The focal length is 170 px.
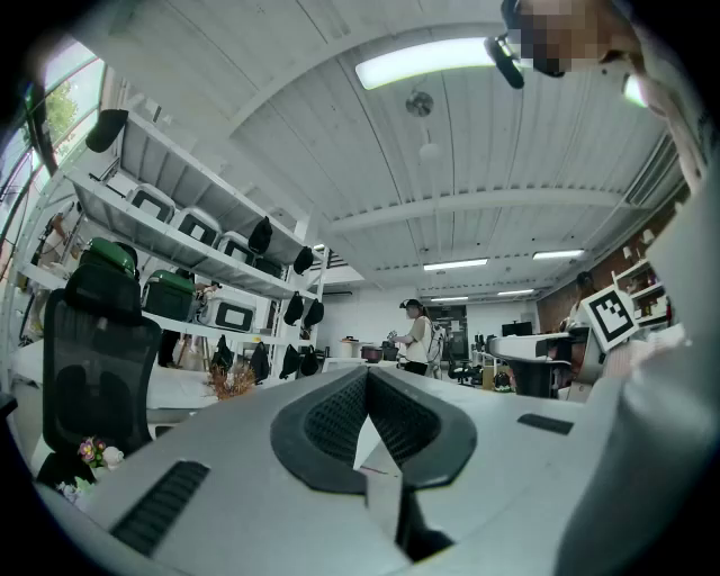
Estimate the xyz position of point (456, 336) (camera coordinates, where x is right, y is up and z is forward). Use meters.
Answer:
(3.030, -1.646, 4.988)

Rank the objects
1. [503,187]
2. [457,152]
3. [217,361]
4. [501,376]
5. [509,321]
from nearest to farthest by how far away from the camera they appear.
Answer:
[217,361] → [457,152] → [503,187] → [501,376] → [509,321]

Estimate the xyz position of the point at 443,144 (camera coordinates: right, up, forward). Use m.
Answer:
(0.835, 1.464, 1.349)

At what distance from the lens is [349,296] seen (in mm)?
5508

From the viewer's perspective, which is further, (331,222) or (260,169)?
(331,222)

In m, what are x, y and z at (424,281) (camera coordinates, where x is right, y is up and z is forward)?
(1.834, 0.134, 4.856)

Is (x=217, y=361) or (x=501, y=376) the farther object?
(x=501, y=376)

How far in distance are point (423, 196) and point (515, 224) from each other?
1.772 meters

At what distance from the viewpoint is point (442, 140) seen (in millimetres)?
1307

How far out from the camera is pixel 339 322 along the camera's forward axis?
17.428 feet

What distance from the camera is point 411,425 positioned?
0.065 meters

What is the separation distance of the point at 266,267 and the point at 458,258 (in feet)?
12.142

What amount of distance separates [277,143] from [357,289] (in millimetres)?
4494

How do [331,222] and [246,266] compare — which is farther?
[331,222]

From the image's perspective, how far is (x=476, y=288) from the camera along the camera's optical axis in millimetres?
4780

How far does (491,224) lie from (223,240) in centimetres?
345.3

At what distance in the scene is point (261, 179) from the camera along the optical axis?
5.099 ft

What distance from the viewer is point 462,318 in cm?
508.9

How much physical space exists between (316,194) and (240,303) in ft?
6.043

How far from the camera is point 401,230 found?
9.169 feet

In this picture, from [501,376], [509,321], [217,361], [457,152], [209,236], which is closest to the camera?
[217,361]

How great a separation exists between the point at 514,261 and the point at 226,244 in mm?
5092

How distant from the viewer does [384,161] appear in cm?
163.9
